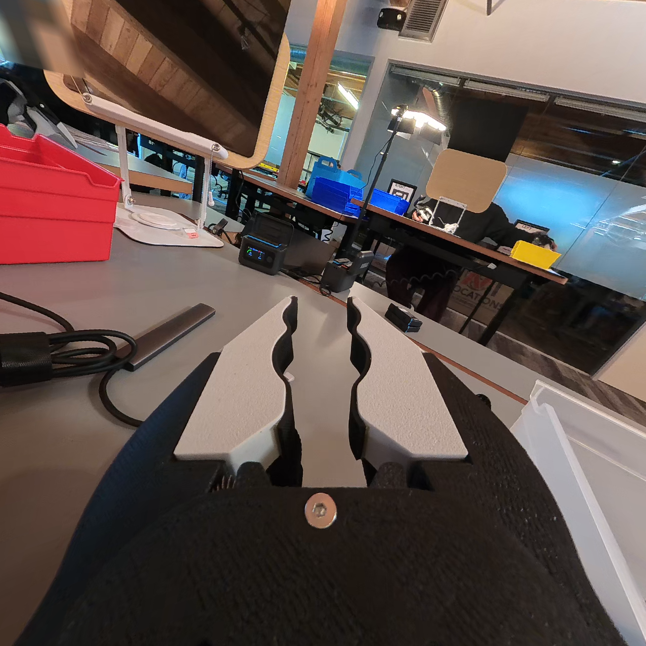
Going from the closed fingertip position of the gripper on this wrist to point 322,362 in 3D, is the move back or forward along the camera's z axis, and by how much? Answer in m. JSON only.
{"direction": "forward", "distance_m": 0.156}

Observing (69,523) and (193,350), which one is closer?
(69,523)

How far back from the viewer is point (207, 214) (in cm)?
75.7

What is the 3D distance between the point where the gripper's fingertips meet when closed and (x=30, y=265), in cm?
34.1

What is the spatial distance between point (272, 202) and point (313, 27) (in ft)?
5.529

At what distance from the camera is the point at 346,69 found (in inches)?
141.98

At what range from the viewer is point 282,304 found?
0.123 m

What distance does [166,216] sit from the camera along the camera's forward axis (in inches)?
23.15

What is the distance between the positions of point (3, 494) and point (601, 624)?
21.4 centimetres

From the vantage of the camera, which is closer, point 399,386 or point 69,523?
point 399,386

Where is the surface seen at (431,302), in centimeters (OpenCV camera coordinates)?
(82.3, -15.2, 205.6)

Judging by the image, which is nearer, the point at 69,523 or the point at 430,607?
the point at 430,607

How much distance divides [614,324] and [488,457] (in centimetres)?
427.2

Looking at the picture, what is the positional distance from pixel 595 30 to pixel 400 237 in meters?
3.017

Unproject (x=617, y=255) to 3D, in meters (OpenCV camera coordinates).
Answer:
(3.051, -0.701, 2.804)

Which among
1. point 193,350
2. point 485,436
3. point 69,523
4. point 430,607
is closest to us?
point 430,607

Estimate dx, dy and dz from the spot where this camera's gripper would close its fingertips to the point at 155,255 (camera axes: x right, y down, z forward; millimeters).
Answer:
(-252, -88, 256)

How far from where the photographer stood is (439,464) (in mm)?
62

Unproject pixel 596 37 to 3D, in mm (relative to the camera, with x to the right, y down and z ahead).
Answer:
(2480, -2586, 2455)

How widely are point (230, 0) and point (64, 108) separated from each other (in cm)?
110.0

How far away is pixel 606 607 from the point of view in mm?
78

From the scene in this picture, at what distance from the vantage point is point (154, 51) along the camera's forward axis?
42.4 cm

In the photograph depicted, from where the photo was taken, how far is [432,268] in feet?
5.333

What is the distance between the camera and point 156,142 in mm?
2538

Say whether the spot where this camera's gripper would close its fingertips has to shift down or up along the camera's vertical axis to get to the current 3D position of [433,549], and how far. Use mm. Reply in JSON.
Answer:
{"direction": "down", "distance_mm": 51}

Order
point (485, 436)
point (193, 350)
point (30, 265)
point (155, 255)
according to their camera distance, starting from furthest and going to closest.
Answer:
point (155, 255) > point (30, 265) > point (193, 350) > point (485, 436)

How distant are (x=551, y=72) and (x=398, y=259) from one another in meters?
2.764
